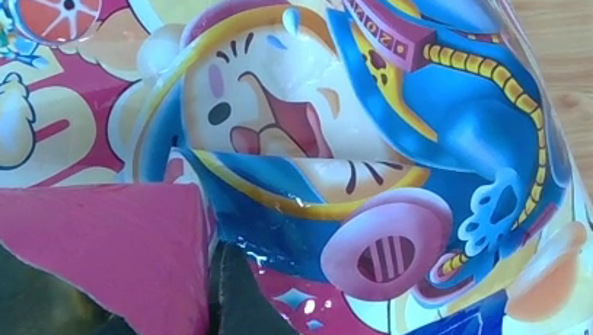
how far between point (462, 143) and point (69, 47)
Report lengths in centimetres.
10.3 cm.
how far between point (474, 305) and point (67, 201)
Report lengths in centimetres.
11.7 cm.
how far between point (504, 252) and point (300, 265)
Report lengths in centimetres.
5.8 cm.
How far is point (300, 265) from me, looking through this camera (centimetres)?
15.7 cm.
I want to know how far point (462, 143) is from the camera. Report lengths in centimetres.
16.7 cm.
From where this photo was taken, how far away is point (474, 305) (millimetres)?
177 mm.
